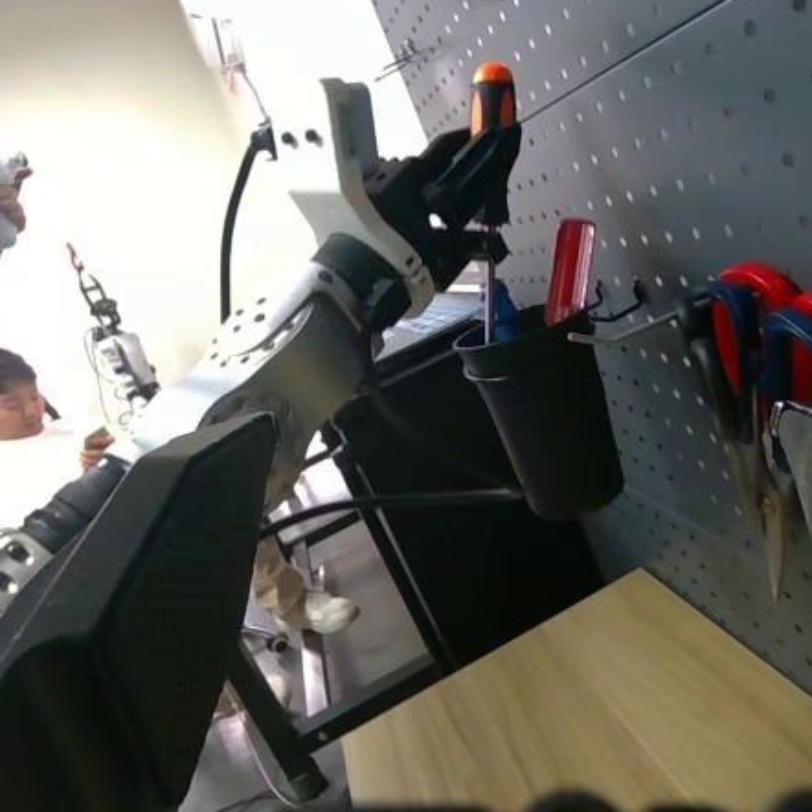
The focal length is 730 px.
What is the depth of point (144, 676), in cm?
6.5
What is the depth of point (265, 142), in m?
0.328
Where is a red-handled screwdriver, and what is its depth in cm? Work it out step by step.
Location: (568, 272)
Opposite edges: (565, 319), (578, 218)
Apparent size = sqrt((578 - 565)^2 + (319 - 218)^2) = 102 px
Real size ≈ 5.4 cm
Depth = focal length * real size / apparent size = 730 * 5.4 / 102 = 38.6 cm
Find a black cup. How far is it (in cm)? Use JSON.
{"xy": [541, 403], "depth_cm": 39.8}
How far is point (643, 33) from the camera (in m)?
0.297
